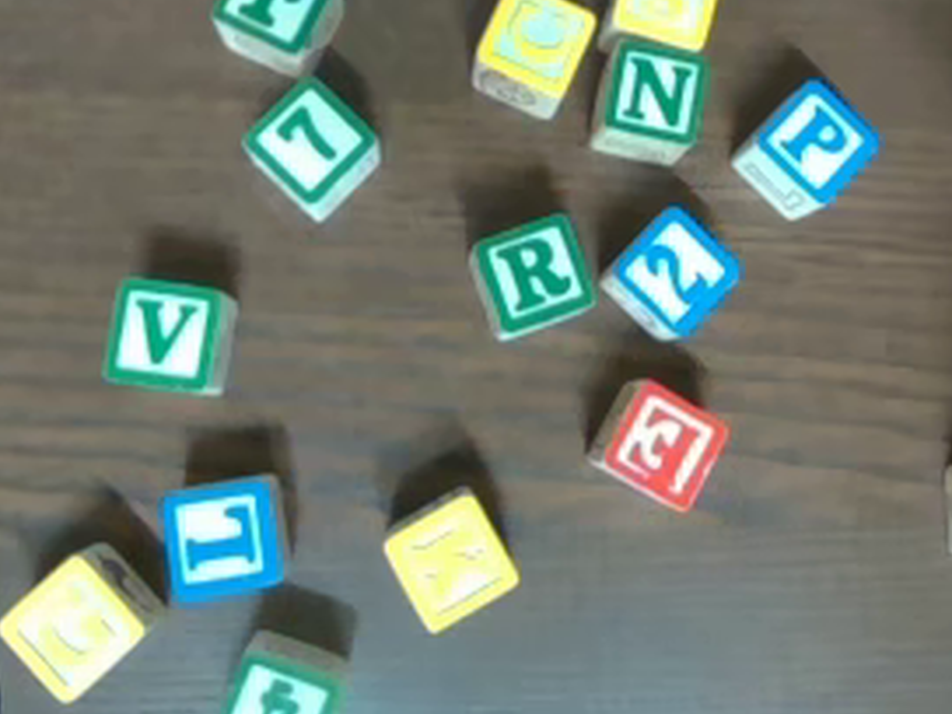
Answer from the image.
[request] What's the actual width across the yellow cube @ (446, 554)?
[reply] 1.2 inches.
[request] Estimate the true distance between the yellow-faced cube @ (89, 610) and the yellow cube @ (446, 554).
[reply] 4.0 inches.
